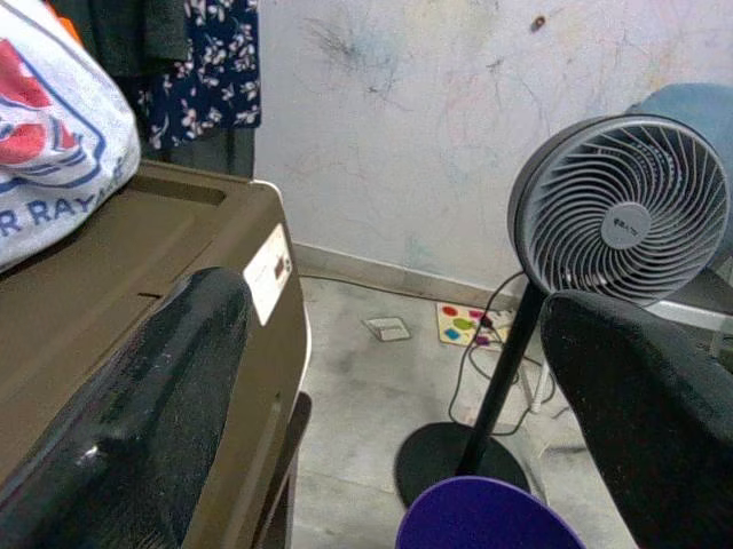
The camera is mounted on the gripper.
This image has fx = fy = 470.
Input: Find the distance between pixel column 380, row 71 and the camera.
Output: 1282 millimeters
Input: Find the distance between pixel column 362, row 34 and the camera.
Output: 1248 millimeters
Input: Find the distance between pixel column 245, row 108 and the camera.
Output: 1132 millimeters
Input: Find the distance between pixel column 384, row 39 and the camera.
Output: 1245 millimeters
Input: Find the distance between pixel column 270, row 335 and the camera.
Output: 388 millimeters
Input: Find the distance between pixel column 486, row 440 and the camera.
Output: 919 millimeters
